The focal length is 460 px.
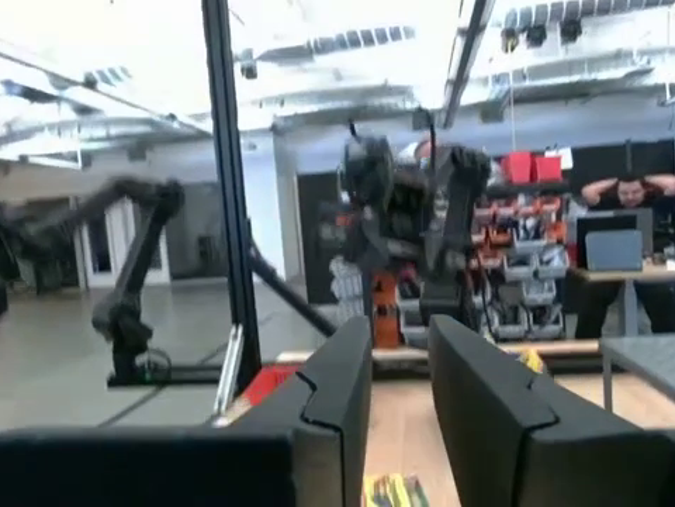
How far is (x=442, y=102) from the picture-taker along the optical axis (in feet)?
14.140

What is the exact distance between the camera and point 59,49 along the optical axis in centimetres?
379.8

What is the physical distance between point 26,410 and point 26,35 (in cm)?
281.4

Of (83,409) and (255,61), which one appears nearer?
(83,409)

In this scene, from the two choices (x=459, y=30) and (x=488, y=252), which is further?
(x=459, y=30)

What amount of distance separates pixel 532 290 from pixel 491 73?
8.671ft

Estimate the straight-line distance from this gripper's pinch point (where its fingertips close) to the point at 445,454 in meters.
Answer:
0.471

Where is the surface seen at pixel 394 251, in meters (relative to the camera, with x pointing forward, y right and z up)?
(0.510, 0.065, 0.002)

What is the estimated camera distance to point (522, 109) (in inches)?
162.53

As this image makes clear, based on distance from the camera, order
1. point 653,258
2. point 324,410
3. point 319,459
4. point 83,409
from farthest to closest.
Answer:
point 83,409 > point 653,258 > point 324,410 > point 319,459

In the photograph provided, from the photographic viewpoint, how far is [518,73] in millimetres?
4126

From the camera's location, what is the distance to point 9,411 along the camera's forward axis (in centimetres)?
272.8

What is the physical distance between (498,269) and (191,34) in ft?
9.898

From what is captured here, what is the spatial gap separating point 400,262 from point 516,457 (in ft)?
1.522

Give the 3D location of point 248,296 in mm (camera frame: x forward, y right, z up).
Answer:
(803, -155, -75)

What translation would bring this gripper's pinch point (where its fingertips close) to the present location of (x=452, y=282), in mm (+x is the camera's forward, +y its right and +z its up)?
(407, 117, -14)

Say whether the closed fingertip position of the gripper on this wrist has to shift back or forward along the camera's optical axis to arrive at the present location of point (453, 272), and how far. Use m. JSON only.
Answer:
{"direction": "forward", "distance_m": 0.406}

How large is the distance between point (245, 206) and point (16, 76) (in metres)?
4.385

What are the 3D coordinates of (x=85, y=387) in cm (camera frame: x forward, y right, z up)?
(303.5, -165.8, -88.4)

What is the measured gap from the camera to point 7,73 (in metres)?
3.972

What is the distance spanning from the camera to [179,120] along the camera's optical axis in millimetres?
4620

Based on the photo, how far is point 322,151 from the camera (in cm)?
444.2

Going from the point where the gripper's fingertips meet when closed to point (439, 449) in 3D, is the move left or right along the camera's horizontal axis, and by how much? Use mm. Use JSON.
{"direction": "right", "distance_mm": 105}

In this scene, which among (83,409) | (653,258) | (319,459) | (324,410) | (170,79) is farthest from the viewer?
(170,79)

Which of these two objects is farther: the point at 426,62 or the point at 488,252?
the point at 426,62

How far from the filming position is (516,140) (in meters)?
4.151

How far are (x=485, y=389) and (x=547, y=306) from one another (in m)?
2.538
